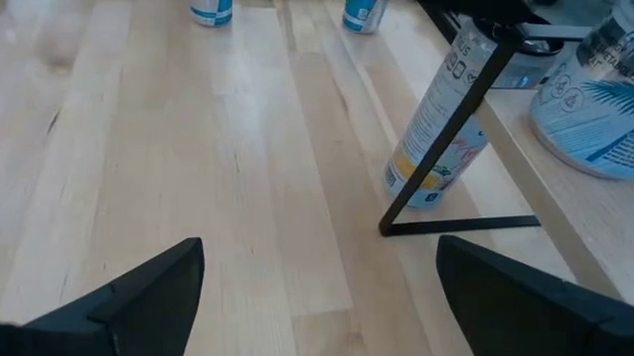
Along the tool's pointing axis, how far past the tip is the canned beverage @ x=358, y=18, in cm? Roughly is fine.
About 42cm
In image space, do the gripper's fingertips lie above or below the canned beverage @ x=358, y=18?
Below
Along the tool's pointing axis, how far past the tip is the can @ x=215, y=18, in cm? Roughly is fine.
About 39cm
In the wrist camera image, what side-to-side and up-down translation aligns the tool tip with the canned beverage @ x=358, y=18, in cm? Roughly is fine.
9cm right, 11cm up
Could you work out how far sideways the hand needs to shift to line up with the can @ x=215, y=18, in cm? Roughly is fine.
9cm left
